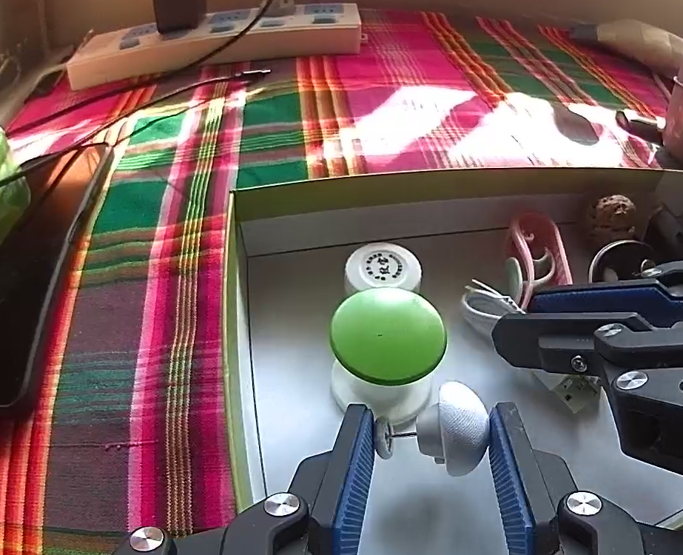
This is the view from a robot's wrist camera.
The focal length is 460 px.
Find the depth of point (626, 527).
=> Its depth is about 2.3 in.
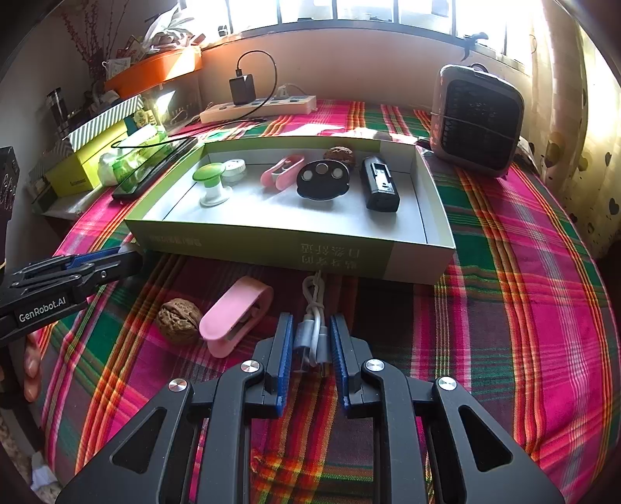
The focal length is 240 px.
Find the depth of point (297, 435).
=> Its depth is about 3.7 in.
